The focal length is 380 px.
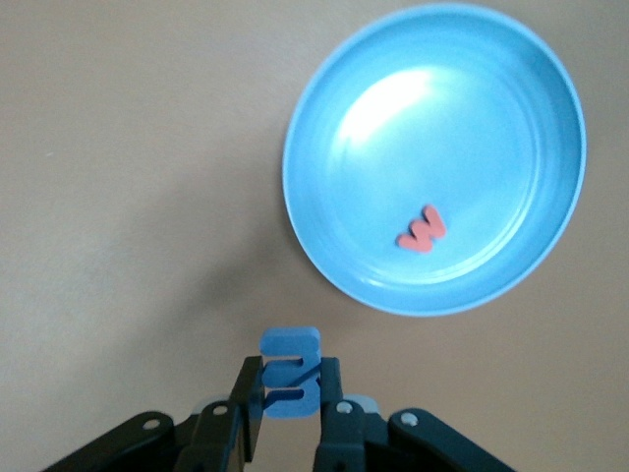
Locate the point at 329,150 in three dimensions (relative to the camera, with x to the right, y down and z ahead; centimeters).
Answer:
(0.9, -5.8, 25.3)

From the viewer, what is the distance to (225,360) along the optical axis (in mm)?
296

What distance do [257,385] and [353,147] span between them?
0.551ft

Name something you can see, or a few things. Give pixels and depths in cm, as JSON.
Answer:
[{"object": "small blue letter", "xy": [290, 367], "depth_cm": 15.1}, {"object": "blue plate", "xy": [323, 128], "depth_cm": 24.7}]

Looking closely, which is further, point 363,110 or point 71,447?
point 71,447

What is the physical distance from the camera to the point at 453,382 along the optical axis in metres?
0.310

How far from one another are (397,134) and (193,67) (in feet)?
0.457

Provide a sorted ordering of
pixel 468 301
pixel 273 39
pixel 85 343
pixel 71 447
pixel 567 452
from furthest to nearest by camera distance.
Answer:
pixel 567 452
pixel 71 447
pixel 85 343
pixel 468 301
pixel 273 39

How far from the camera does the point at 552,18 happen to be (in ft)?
0.793

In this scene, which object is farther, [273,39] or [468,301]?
[468,301]

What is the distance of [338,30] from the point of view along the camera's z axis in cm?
23.9

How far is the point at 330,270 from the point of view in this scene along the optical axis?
26.1cm

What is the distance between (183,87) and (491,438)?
1.214 ft

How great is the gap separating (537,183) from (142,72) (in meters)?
0.272

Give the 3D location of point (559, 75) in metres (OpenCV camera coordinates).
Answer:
(0.148, -0.099, 0.229)

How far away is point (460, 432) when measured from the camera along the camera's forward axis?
324 millimetres

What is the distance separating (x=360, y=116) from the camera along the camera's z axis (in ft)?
0.818

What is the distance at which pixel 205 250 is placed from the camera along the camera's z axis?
273 millimetres
